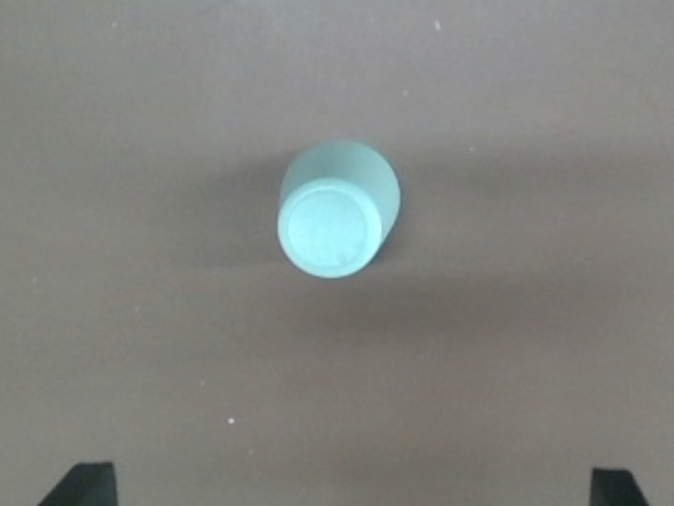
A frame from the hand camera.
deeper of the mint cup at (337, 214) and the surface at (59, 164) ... The surface at (59, 164).
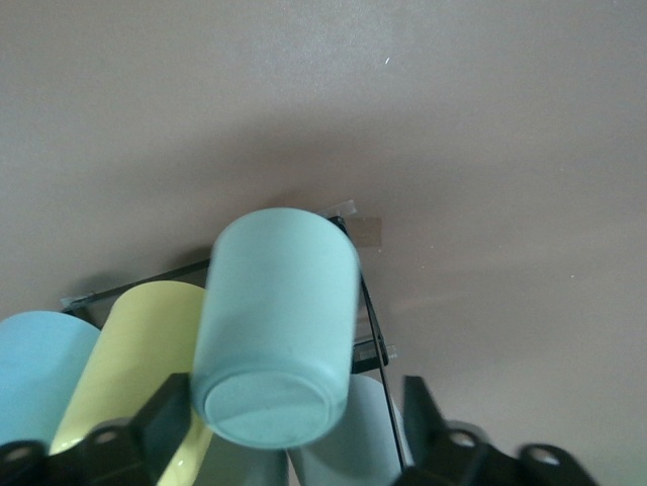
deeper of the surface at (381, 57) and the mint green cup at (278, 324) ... The surface at (381, 57).
